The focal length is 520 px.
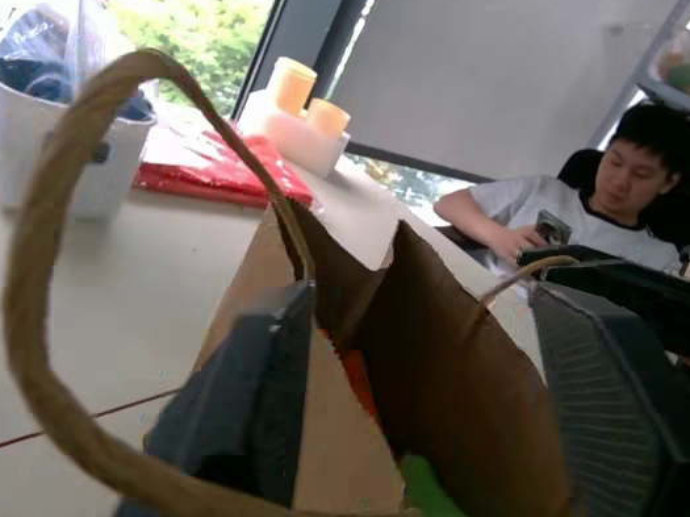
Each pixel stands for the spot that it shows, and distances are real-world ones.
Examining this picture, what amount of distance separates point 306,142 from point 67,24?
0.365 m

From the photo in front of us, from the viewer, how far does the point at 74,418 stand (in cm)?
6.5

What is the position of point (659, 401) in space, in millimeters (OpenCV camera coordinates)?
(39, 18, 61)

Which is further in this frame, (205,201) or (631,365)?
(205,201)

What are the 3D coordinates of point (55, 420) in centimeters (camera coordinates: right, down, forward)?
(-3.5, 2.0, 6.5)

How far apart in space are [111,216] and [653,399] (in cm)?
44.3

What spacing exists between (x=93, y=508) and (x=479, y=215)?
0.989 m

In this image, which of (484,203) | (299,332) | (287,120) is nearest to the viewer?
(299,332)

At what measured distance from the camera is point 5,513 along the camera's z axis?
22.1 centimetres

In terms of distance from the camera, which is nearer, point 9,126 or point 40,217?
point 40,217

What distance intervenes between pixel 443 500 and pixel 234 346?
0.234 metres

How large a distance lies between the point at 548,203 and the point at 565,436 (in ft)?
3.527

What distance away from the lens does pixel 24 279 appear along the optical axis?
66 mm

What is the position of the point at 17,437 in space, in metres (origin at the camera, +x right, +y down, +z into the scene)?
(-0.157, 0.086, 0.253)

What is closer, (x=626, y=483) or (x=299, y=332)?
(x=626, y=483)

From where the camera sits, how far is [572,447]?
0.081 m

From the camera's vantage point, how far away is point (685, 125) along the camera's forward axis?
0.960 m

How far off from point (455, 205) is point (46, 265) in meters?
1.120

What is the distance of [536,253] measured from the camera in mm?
216

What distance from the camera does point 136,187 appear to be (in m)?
0.500

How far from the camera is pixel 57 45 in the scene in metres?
0.392

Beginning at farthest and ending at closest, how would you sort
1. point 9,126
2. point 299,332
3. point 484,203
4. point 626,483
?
point 484,203
point 9,126
point 299,332
point 626,483

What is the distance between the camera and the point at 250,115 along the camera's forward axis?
741mm
